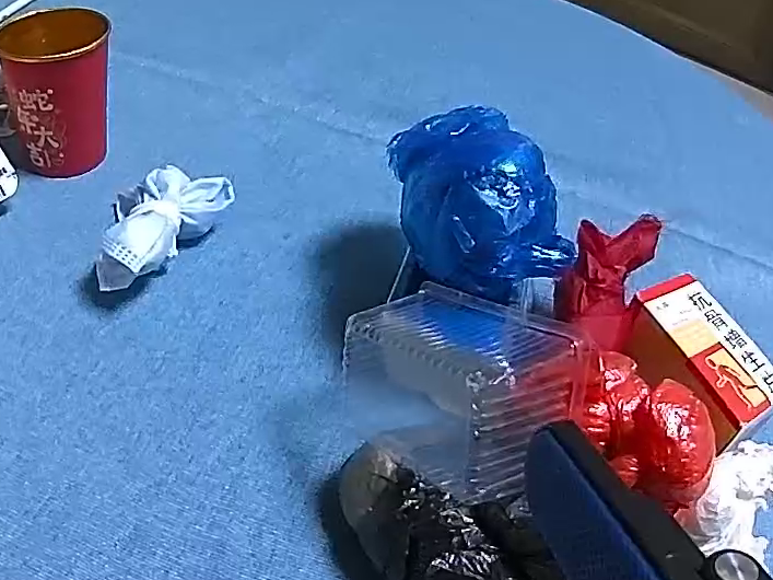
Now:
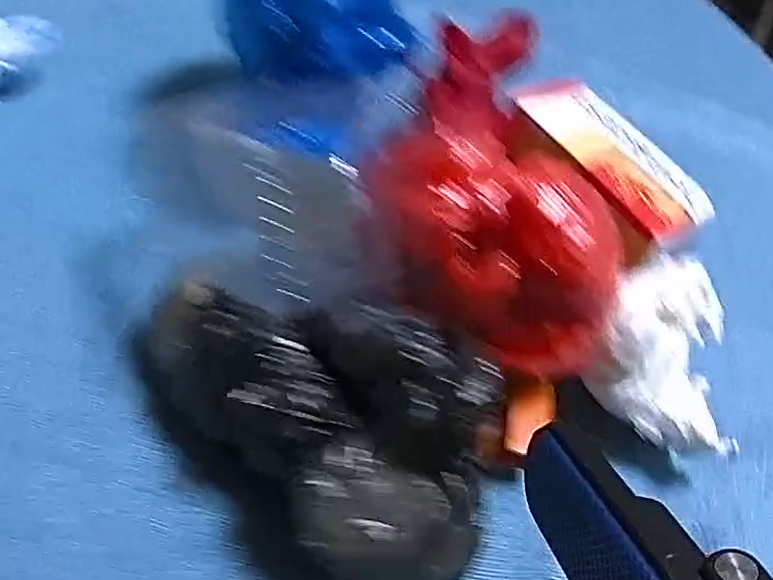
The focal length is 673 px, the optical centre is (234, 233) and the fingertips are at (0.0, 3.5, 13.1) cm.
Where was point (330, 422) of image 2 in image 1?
out of view
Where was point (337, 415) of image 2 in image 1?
[499, 575]
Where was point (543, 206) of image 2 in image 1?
[665, 424]
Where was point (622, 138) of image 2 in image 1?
[723, 331]
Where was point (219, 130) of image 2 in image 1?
[403, 321]
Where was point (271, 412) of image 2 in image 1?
[454, 574]
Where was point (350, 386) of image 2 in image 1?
[509, 553]
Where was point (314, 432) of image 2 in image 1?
out of view
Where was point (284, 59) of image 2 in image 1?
[465, 267]
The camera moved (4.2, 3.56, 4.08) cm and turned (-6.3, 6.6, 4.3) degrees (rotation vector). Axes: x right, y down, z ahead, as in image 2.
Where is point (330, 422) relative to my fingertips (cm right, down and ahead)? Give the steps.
In image 1: out of view, so can't triangulate
Estimated depth ≈ 14.6 cm
Right of the camera ≈ 2.2 cm
Down from the camera ≈ 4.2 cm
Offset = (right, down, depth) - fingertips = (2.2, 4.2, 14.6) - (0.0, 3.5, 13.1) = (2.2, 0.7, 1.5) cm
Between the fingers? maybe
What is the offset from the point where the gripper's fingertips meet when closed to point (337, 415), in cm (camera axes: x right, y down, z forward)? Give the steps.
In image 1: (499, 575)
Lens distortion: too large to triangulate
Estimated depth ≈ 14.7 cm
Right of the camera = (x - centre x) × depth / focal length = (337 - 234) × 14.7 / 673 = 2.2 cm
Down from the camera = (y - centre y) × depth / focal length = (415 - 233) × 14.7 / 673 = 4.0 cm
Offset = (right, down, depth) - fingertips = (2.2, 4.0, 14.7) - (0.0, 3.5, 13.1) = (2.2, 0.5, 1.6) cm
Between the fingers? maybe
